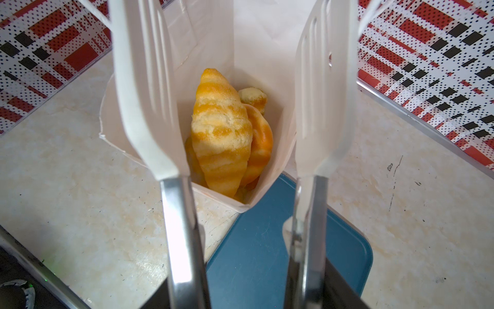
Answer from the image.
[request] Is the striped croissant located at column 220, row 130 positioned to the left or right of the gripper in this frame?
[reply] left
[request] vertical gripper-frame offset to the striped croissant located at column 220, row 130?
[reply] up 2.7cm
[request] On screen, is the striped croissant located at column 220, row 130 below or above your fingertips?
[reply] above
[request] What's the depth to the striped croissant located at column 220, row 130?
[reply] 17.1cm
